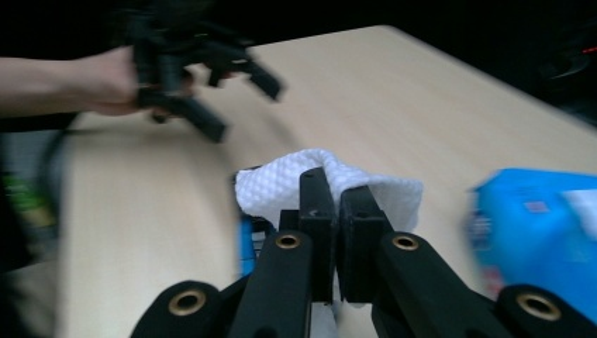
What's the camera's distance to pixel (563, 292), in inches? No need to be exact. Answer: 7 in.
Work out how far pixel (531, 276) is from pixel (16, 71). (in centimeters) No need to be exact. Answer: 47 cm.
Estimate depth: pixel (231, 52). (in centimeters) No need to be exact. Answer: 29 cm.
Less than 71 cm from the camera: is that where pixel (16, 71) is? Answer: Yep.
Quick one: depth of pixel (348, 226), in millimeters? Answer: 75 mm.
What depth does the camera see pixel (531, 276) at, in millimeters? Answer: 190 mm.
